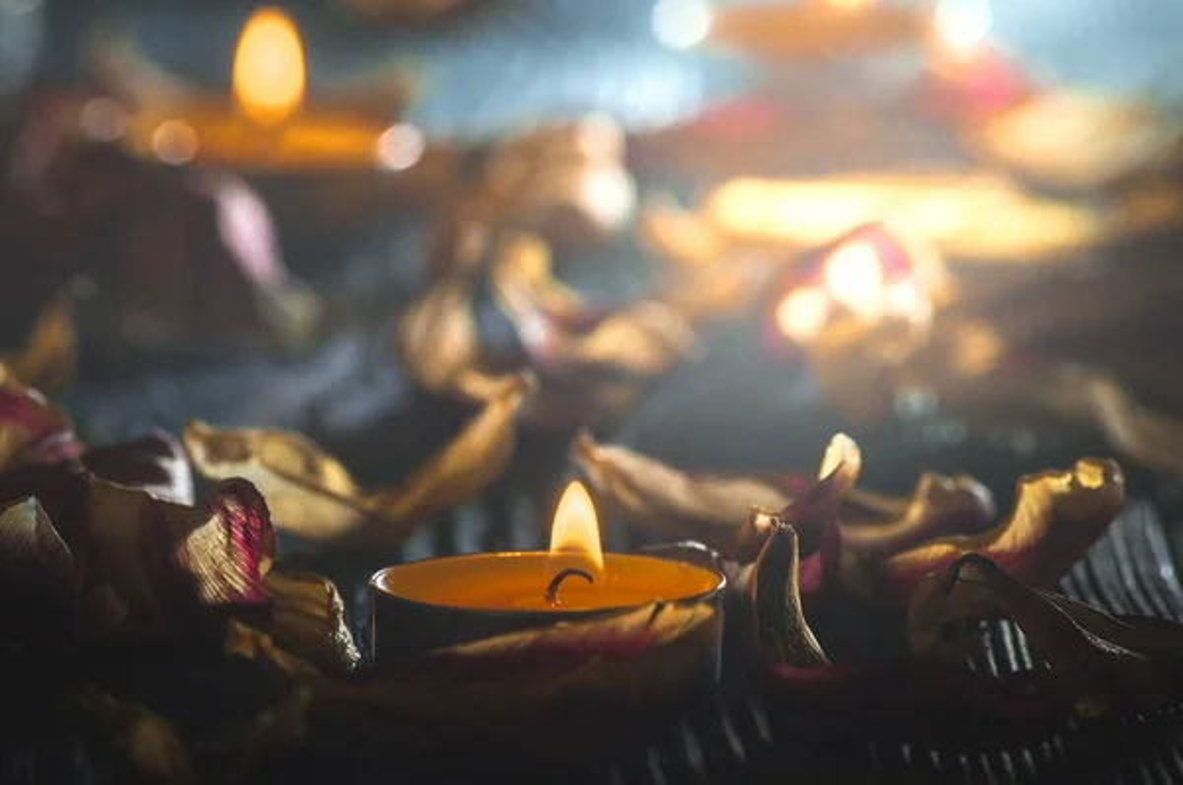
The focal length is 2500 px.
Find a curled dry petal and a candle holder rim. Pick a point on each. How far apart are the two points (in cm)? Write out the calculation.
Curled dry petal: at (549, 675), depth ≈ 24.9 cm
Candle holder rim: at (543, 610), depth ≈ 25.0 cm
Difference across the image ≈ 0.6 cm
Depth difference = 25.0 − 24.9 = 0.1 cm
Straight-line distance = √(difference across the image² + depth difference²) = √(0.6² + 0.1²) = 0.6 cm
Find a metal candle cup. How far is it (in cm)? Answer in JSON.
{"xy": [517, 598], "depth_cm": 27.7}
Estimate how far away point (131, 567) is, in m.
0.27
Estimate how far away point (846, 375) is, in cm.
38.9
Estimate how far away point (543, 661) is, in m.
0.25
